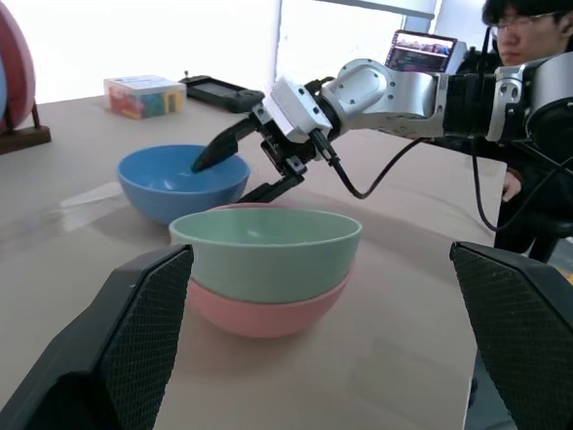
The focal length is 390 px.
The person at column 529, row 27 has a depth from the camera of 0.830m.
The pink bowl at column 271, row 314 has a depth from the camera of 0.237m.
Point column 458, row 82 has a depth from the camera of 0.364m.
Point column 464, row 239 has a depth from the camera of 0.434m.
Point column 555, row 289 has a depth from the camera of 0.068m.
Point column 367, row 91 has a depth from the camera of 0.380m.
The camera is separated from point column 308, row 129 by 0.348m.
The picture puts point column 279, row 102 at a depth of 0.346m.
